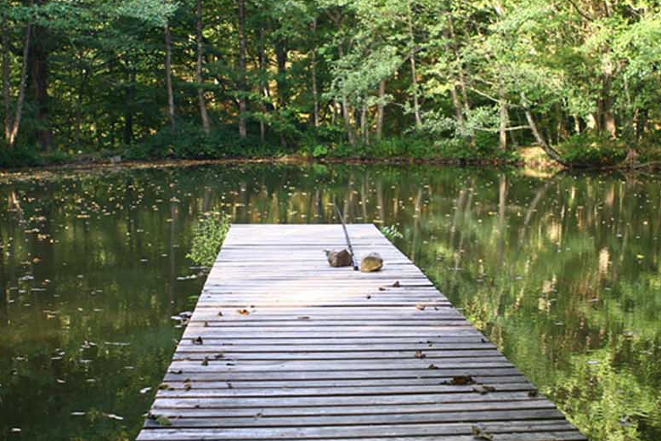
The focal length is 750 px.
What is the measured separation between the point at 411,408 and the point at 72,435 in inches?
89.4

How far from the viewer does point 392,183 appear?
75.1 ft

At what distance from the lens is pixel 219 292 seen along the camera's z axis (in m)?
7.44

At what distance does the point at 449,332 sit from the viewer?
6.05 m

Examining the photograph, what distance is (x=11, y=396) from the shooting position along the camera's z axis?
5.62 meters

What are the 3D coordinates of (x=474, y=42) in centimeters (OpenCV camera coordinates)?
(562, -696, 2931)

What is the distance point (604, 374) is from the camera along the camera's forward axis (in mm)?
6235

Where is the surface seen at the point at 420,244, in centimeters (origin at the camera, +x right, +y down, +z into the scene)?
(145, 39, 1219)

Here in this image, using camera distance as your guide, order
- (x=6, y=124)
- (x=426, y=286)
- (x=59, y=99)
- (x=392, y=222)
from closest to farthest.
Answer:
1. (x=426, y=286)
2. (x=392, y=222)
3. (x=6, y=124)
4. (x=59, y=99)

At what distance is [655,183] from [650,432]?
61.0ft

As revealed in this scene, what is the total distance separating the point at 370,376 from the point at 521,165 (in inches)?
978

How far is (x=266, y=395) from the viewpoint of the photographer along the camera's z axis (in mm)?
4624

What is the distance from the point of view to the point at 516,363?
6493mm

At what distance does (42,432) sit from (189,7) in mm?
31059

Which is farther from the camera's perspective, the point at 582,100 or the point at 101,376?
the point at 582,100

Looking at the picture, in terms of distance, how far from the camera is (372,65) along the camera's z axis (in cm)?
3092

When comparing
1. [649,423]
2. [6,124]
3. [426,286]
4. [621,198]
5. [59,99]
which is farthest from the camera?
[59,99]

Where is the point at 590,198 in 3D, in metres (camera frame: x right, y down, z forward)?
(6.33, -0.54, 18.26)

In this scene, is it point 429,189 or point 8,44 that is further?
point 8,44

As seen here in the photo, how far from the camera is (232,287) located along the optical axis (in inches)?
303

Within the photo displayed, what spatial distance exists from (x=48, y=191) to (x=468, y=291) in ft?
45.1

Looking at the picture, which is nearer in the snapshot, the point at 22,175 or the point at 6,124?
the point at 22,175

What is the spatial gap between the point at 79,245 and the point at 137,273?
231 centimetres
